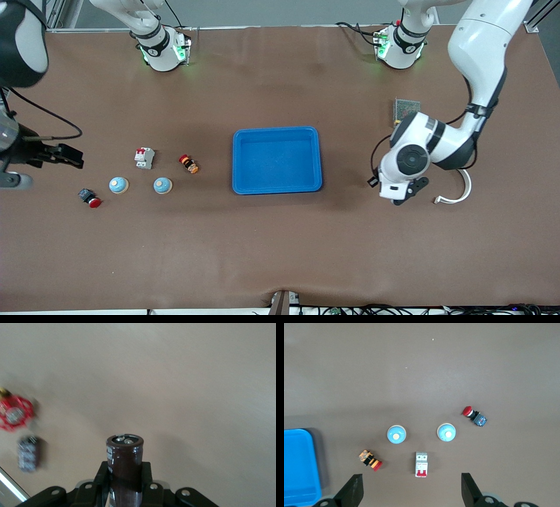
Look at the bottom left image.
Measure longest side of the small dark component at (28, 453).
Options: 4 inches | 1 inch | 2 inches
2 inches
Judging from the image, how far is the red valve handle at (12, 412) from the electrolytic capacitor at (123, 461)?
Options: 3 inches | 2 inches | 16 inches | 8 inches
8 inches
So how far away from us is the red valve handle at (12, 412) in this picture?
Options: 16 inches | 10 inches
10 inches
